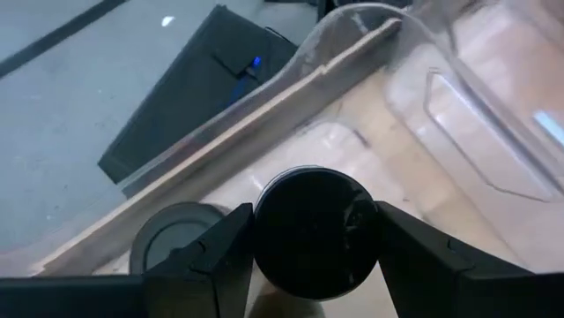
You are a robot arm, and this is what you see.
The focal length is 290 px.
Set the gripper width for the black lid at (x=315, y=231): how wide is it in cm? Answer in JSON.
Answer:
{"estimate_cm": 3.8}
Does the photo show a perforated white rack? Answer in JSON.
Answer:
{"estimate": false}
